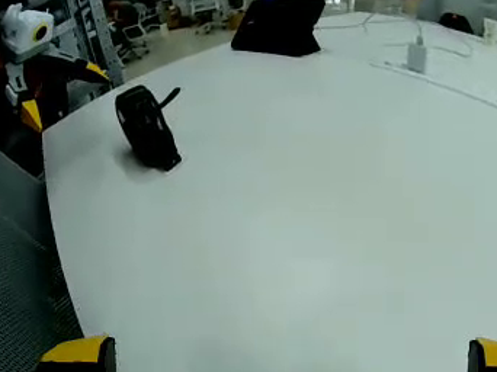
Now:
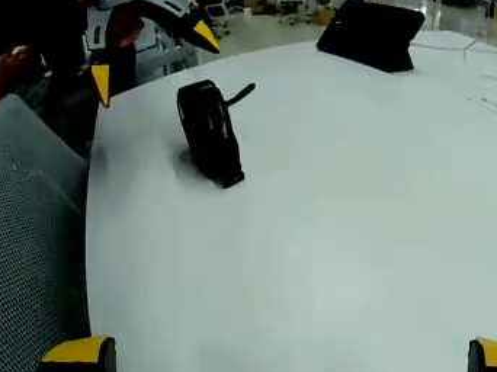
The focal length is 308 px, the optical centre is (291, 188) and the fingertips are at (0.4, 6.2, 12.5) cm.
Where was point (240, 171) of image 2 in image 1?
[177, 154]
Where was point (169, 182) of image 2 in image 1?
[119, 178]
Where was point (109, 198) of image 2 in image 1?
[69, 204]
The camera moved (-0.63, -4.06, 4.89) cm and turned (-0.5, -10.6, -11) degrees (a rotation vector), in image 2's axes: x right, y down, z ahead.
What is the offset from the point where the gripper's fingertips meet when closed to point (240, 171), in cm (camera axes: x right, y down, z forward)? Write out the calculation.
Same point in image 1: (177, 154)
Lens distortion: too large to triangulate
Estimated depth ≈ 30.1 cm
Right of the camera = (x - centre x) * depth / focal length = (240 - 291) * 30.1 / 308 = -5.0 cm
Down from the camera = (y - centre y) * depth / focal length = (171 - 188) * 30.1 / 308 = -1.7 cm
Offset = (right, down, depth) - fingertips = (-5.0, -1.7, 30.1) - (0.4, 6.2, 12.5) = (-5.4, -7.9, 17.6) cm
Between the fingers? no
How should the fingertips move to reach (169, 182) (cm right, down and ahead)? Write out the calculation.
Same point in image 1: (119, 178)
Lens distortion: too large to triangulate
Estimated depth ≈ 29.8 cm
Right of the camera ≈ -12.5 cm
Down from the camera ≈ -0.6 cm
Offset = (right, down, depth) - fingertips = (-12.5, -0.6, 29.8) - (0.4, 6.2, 12.5) = (-12.9, -6.8, 17.3) cm
Between the fingers? no
